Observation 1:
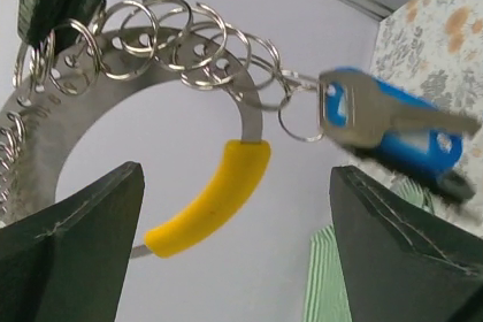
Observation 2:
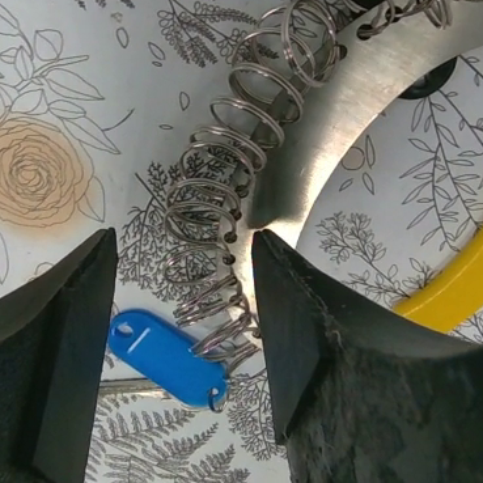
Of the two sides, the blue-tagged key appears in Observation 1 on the right.
